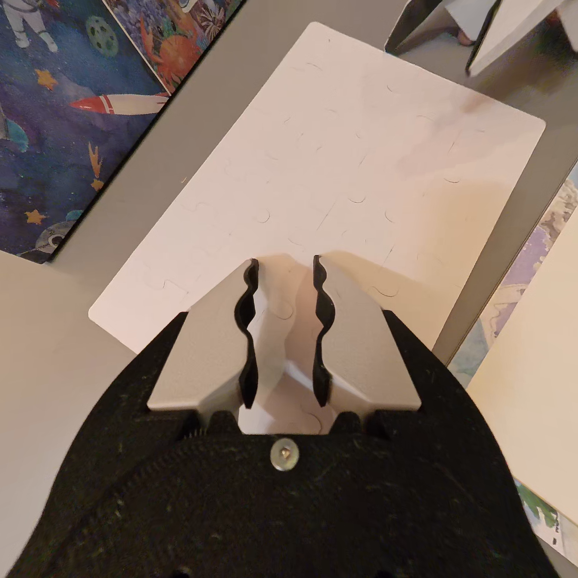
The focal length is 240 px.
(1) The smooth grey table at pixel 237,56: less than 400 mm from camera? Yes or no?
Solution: yes
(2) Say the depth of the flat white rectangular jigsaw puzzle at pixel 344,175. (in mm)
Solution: 166 mm, roughly.
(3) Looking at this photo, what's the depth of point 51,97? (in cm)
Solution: Its depth is about 13.4 cm.
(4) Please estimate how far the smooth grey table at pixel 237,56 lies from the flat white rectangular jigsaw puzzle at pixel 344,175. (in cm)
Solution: About 13.5 cm.
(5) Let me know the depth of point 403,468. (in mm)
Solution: Looks like 48 mm.
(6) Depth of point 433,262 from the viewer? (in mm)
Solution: It's about 150 mm away.
